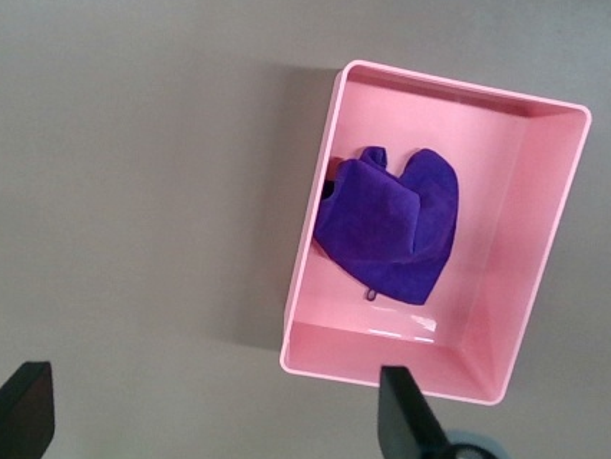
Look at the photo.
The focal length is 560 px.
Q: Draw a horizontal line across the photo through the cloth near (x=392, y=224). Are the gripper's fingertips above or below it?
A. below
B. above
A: A. below
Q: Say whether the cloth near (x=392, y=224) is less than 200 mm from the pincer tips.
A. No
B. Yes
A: A. No
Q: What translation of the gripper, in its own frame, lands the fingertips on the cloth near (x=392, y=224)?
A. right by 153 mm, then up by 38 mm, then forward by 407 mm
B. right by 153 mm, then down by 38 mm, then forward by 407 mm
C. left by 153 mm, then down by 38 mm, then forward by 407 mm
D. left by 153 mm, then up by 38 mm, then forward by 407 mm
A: B. right by 153 mm, then down by 38 mm, then forward by 407 mm
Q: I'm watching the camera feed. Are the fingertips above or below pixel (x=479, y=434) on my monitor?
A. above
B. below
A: A. above
